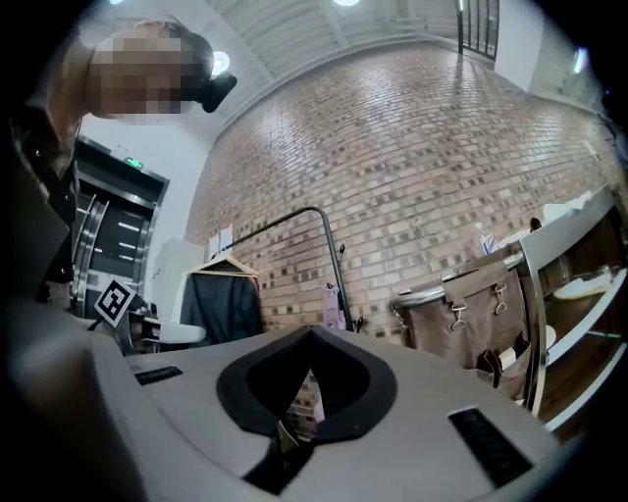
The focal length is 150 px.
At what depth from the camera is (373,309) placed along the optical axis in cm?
69.3

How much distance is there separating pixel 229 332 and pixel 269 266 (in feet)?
1.713

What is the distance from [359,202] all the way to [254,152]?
64.74 inches

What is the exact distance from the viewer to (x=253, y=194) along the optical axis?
4.520ft

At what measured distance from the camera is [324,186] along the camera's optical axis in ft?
3.308

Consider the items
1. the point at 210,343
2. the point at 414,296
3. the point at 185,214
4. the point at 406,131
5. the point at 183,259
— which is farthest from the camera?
the point at 185,214

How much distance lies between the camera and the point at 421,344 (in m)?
0.281

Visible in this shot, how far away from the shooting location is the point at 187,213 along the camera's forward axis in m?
2.292

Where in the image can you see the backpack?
[333, 310]

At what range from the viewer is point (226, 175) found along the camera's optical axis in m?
1.863

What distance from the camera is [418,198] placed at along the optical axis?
71.1 centimetres

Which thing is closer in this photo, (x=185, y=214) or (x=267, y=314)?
(x=267, y=314)

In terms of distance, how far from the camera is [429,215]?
0.668 metres

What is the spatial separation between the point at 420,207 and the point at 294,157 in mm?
1134

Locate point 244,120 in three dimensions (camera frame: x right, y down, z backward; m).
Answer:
(-1.509, -2.885, -2.461)

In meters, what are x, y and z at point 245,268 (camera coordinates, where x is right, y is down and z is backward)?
(-0.501, 0.128, -1.040)

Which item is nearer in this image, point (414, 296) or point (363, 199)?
point (414, 296)

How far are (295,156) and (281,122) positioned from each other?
3.245ft
